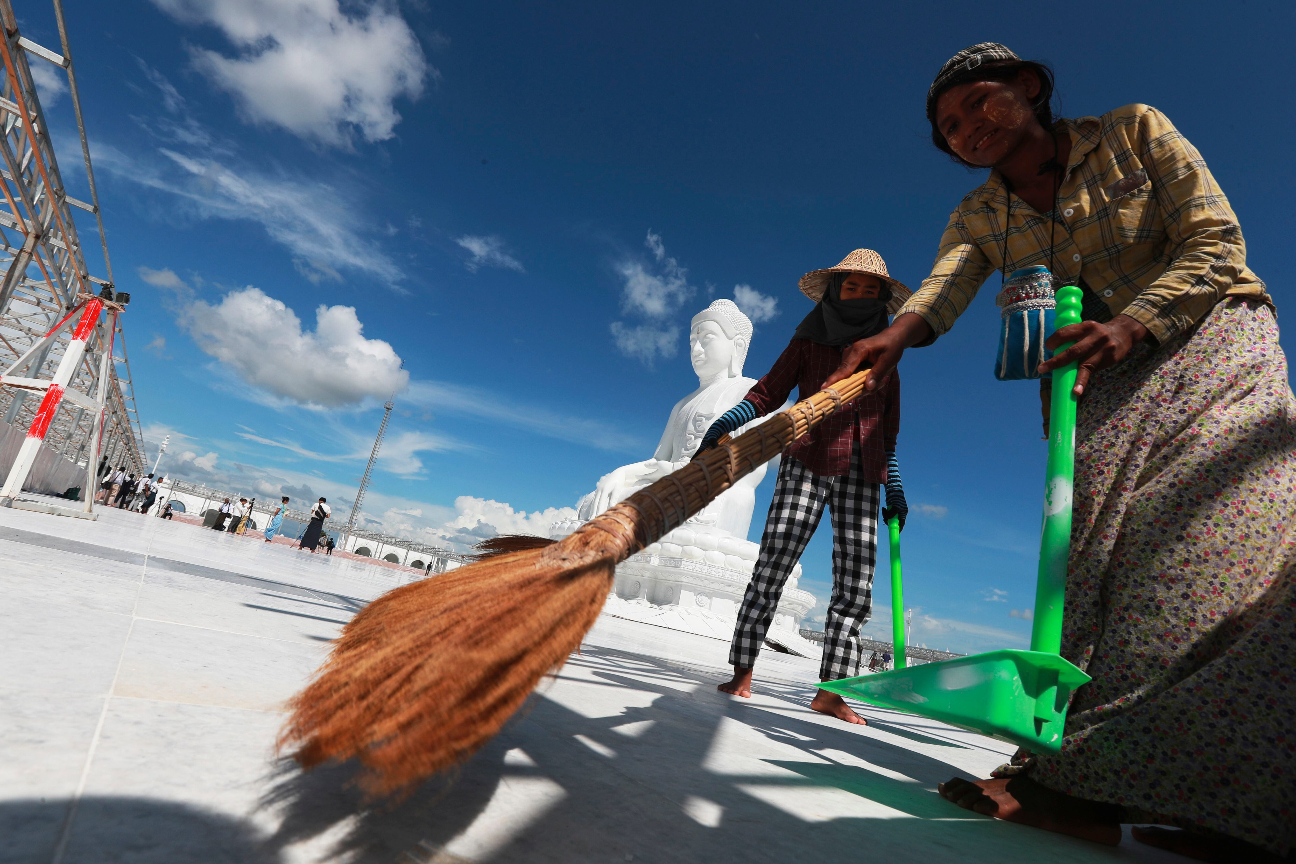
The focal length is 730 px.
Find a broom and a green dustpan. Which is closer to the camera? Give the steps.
Broom: pixel (497, 626), depth ≈ 90.4 cm
Green dustpan: pixel (1002, 675), depth ≈ 106.8 cm
Compare the depths: 90.4 < 106.8
Answer: broom
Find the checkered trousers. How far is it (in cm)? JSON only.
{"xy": [789, 547], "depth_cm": 257.0}
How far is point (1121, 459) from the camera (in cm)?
134.7
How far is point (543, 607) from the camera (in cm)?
92.9
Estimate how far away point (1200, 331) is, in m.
1.38
